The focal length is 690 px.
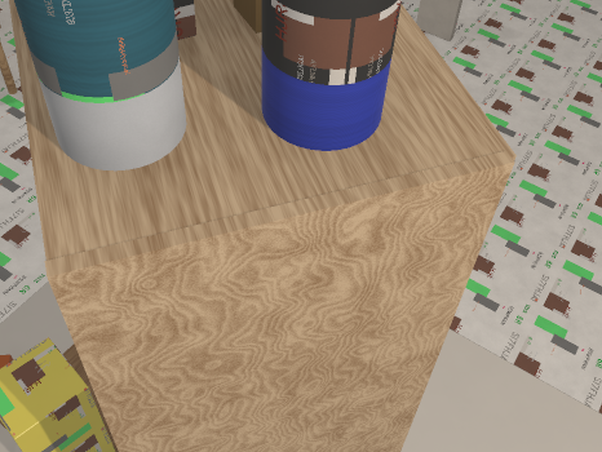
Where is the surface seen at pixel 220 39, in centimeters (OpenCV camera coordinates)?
(-4.4, -10.2, 37.6)

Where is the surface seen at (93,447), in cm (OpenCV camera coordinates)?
(-21.8, 23.2, 74.7)

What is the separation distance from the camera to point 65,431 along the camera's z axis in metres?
0.686

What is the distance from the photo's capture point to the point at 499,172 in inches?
12.90

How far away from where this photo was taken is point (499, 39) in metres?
2.630

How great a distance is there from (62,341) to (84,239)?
2.199 feet

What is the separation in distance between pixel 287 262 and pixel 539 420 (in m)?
0.656

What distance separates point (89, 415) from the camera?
69.9cm

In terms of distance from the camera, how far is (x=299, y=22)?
274mm

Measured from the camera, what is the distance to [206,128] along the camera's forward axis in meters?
0.331

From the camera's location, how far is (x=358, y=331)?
0.404 m

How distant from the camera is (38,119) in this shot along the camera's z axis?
33.0cm

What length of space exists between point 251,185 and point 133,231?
5.5 cm

